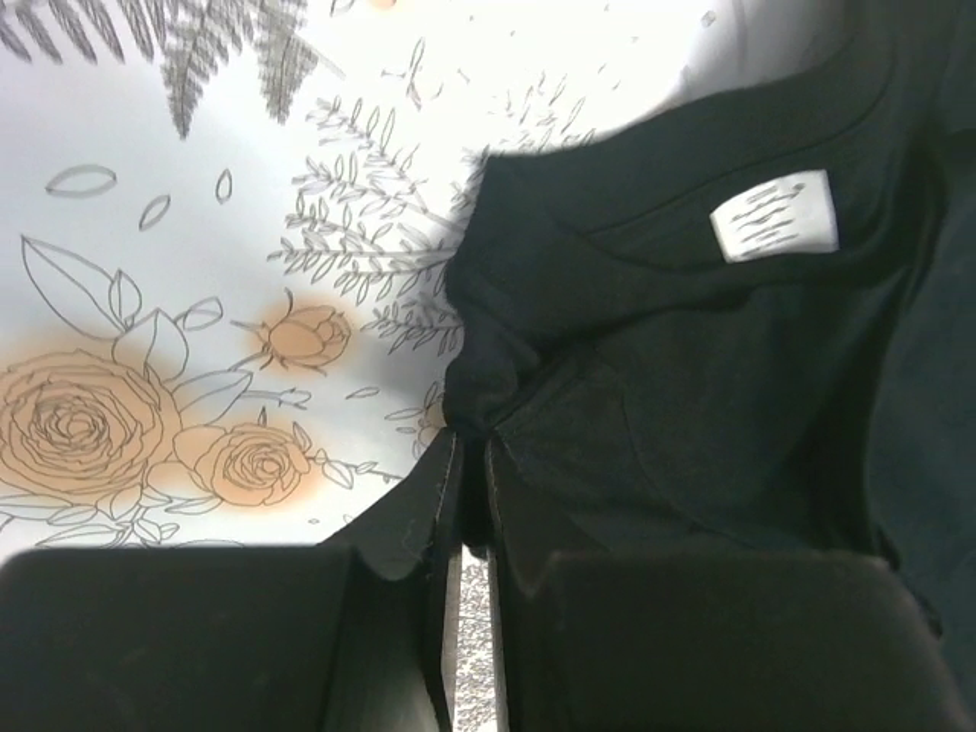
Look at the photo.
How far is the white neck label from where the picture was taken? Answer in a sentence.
I'd estimate 16.6 cm.
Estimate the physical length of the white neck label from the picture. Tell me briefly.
Around 3.5 cm, longest side.
